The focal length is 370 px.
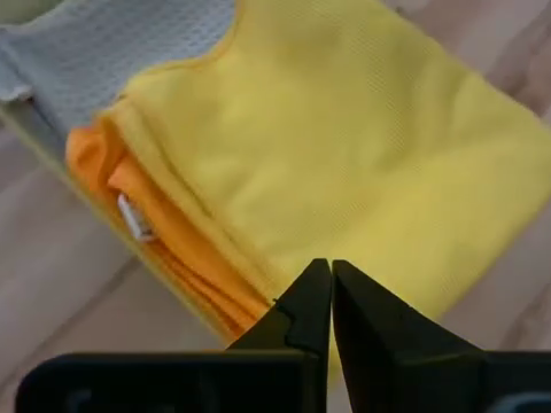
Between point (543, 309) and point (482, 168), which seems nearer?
point (482, 168)

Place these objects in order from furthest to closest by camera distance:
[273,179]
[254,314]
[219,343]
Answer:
[219,343] → [273,179] → [254,314]

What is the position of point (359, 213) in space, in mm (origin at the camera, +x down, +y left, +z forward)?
(4, -41, 176)

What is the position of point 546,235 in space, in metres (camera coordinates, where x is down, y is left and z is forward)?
(0.021, -0.195, 0.253)

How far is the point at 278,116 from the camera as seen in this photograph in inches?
7.63

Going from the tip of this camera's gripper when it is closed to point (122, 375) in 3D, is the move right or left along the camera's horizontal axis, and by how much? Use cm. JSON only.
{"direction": "left", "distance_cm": 3.1}

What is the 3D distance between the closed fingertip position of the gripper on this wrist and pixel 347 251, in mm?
60

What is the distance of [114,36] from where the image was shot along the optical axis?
0.219 metres

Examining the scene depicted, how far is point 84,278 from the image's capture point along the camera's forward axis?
0.212 metres

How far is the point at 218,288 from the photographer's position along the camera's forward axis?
0.163 metres

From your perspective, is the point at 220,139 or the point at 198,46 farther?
the point at 198,46

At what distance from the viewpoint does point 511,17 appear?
1.007 feet

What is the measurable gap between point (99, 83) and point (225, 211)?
107 mm

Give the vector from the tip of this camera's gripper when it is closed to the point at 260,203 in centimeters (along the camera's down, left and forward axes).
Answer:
(-2.1, 2.4, 6.8)

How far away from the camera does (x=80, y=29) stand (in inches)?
8.38

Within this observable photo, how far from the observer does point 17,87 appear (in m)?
0.184

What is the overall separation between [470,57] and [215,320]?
0.279 meters

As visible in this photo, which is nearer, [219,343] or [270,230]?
[270,230]

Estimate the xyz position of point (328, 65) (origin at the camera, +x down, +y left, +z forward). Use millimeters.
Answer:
(-73, -28, 192)

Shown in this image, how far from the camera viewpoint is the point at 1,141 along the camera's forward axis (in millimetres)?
227

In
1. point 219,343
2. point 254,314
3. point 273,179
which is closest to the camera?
point 254,314

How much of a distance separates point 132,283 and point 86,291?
0.024 meters

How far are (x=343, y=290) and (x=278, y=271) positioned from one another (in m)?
0.082

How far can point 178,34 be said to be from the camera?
0.759ft

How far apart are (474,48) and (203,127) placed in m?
0.241

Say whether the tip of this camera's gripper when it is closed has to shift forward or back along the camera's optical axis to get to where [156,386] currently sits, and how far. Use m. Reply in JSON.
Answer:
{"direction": "back", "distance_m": 0.073}

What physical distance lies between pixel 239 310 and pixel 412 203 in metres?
0.094
